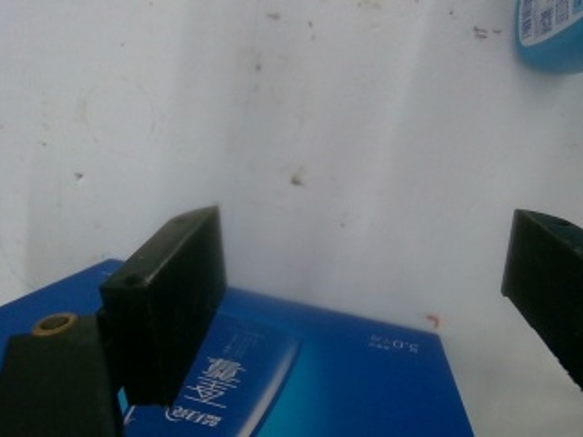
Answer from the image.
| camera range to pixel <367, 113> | 0.247 m |
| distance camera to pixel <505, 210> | 0.244 m |
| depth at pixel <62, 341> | 0.066 m |
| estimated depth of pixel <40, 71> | 0.280 m |
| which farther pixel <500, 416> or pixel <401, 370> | pixel <500, 416> |
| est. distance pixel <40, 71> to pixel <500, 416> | 0.401 m |
